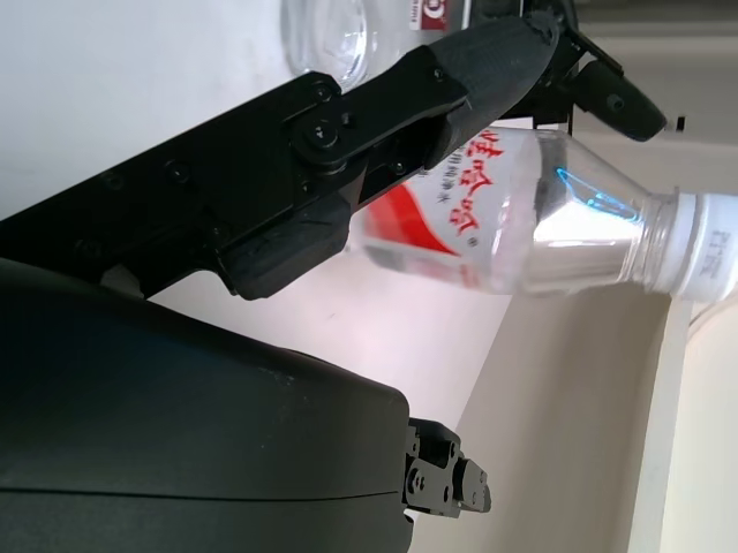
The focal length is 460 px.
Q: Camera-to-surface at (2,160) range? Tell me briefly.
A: 11.3 centimetres or so.
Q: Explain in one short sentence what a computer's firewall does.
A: A firewall monitors network traffic and blocks connections that its rules don't allow.
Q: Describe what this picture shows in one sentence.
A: A black robotic gripper is at a clear plastic bottle with a red and white label and a white cap, above a pale surface, with part of another clear container at the top edge.
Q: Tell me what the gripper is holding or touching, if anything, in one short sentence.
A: The gripper appears to be holding a clear plastic bottle with a red and white label.
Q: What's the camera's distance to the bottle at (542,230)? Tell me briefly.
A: Somewhere near 12.9 centimetres.
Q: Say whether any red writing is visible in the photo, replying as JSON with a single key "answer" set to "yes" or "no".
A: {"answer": "yes"}
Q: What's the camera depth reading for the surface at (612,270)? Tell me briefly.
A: Roughly 13.3 centimetres.
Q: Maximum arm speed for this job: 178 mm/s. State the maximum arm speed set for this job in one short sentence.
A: The maximum arm speed is 178 mm/s.
